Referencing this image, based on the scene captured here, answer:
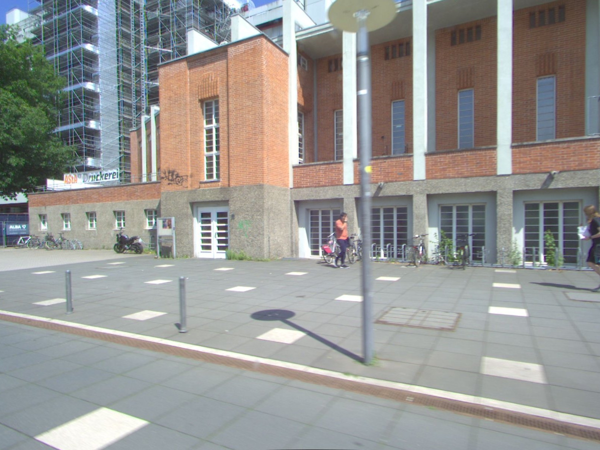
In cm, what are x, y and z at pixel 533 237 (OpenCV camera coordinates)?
(848, 44, 1309)

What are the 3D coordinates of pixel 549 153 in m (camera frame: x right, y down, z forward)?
(8.39, -2.32, 12.17)

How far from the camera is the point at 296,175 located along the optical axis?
16.9 meters

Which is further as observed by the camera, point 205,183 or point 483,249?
point 205,183

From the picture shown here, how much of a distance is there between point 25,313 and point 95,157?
4824cm

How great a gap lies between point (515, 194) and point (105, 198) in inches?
943

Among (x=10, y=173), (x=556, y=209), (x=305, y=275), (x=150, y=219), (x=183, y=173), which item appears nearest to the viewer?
(x=305, y=275)

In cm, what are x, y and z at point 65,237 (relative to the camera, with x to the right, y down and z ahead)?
(-1694, 88, 2716)

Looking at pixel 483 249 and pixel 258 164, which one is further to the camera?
pixel 258 164

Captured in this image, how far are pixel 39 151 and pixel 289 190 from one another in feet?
89.7

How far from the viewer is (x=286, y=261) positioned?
1524cm

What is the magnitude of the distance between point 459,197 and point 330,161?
275 inches

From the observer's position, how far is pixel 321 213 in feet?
56.6

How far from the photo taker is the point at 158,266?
1434cm

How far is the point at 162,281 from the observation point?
10.7m

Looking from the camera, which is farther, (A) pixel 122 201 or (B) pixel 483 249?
(A) pixel 122 201

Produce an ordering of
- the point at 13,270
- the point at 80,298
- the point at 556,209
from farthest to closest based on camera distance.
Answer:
the point at 13,270, the point at 556,209, the point at 80,298

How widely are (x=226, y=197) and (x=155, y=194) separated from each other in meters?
8.47

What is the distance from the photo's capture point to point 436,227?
14.4 meters

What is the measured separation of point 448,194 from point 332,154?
270 inches

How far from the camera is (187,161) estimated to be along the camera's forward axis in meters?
17.4

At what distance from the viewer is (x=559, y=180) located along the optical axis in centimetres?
1203

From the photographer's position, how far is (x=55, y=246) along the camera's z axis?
1003 inches
